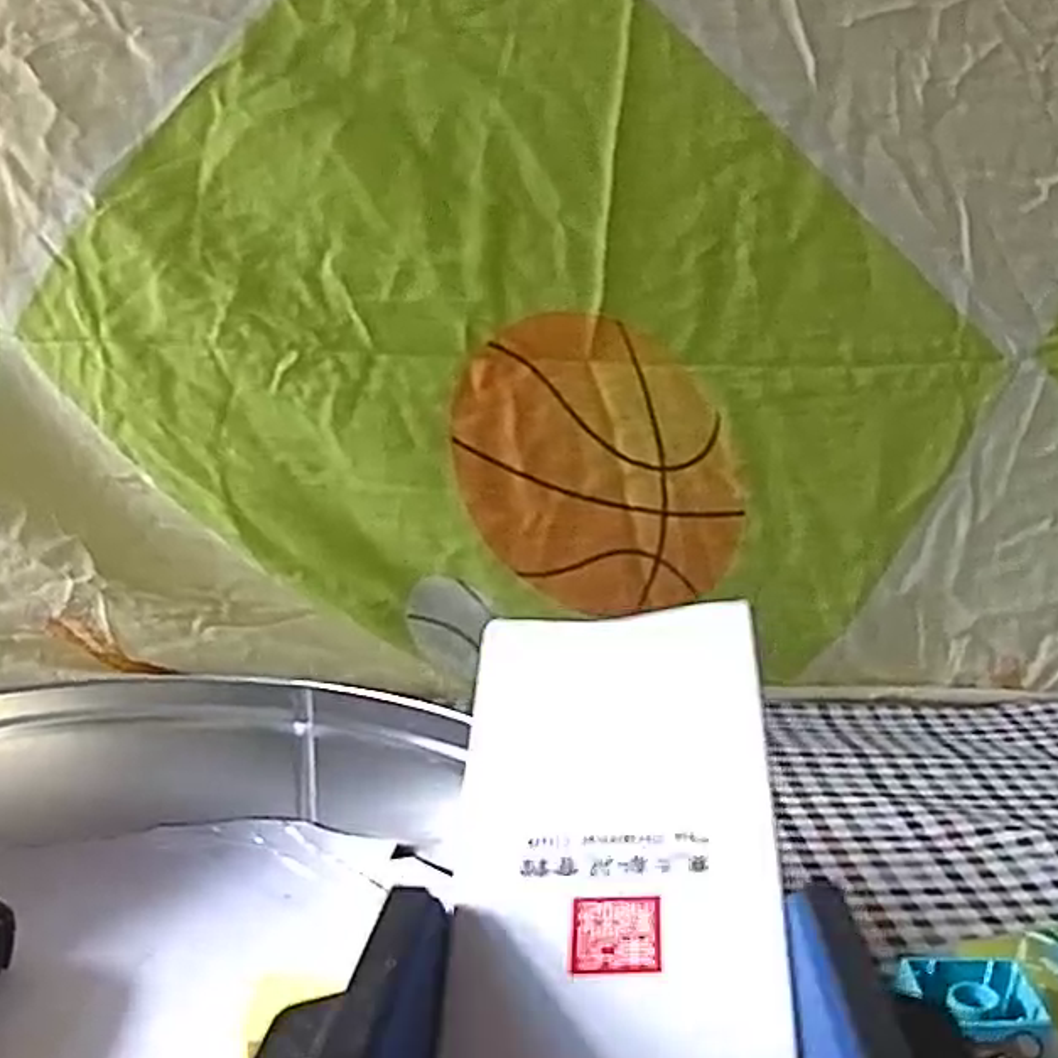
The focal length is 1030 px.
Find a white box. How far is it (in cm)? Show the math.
Position in the image: (626, 868)
Opposite edges: (452, 886), (782, 876)
Span in pixels = √((782 − 452)² + (886 − 876)²) = 330 px
Real span ≈ 4.0 cm
Distance from the camera = focal length × real span / span in pixels = 1030 × 4.0 / 330 = 12.5 cm
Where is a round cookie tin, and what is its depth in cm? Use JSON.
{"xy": [2, 733], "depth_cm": 31.1}
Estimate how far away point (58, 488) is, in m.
0.487
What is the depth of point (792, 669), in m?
0.575
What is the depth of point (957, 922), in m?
0.345
